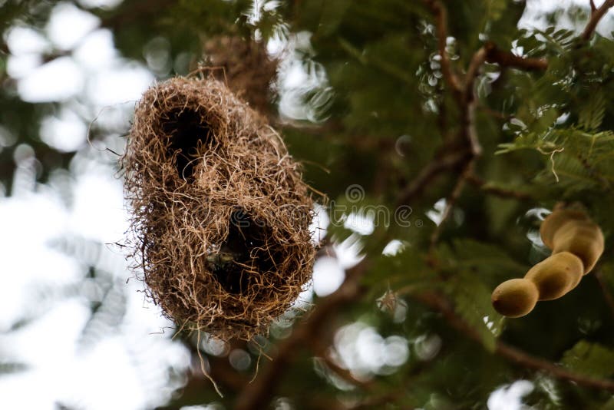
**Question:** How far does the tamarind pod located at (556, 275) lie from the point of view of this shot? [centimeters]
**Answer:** The camera is 54.2 cm from the tamarind pod located at (556, 275).

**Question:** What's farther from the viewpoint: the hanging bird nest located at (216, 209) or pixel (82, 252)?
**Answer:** Pixel (82, 252) is more distant.

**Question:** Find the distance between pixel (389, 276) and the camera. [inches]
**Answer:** The depth is 25.8 in.

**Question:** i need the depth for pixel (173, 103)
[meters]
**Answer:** 0.619 m, roughly.

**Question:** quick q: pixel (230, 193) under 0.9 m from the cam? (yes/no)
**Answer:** Yes

